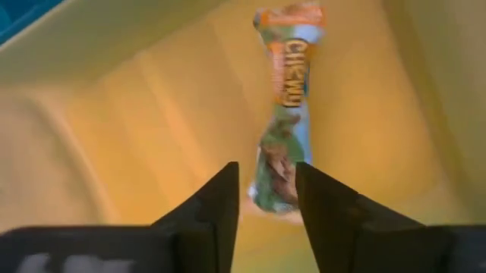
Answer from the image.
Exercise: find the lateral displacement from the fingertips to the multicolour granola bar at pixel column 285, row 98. right by 1.4 cm
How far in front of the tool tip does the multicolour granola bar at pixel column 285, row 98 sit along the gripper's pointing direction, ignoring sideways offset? 4.4 cm
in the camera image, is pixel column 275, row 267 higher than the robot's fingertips no
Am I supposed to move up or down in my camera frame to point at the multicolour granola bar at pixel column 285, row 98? up
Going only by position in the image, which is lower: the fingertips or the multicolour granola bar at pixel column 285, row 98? the fingertips
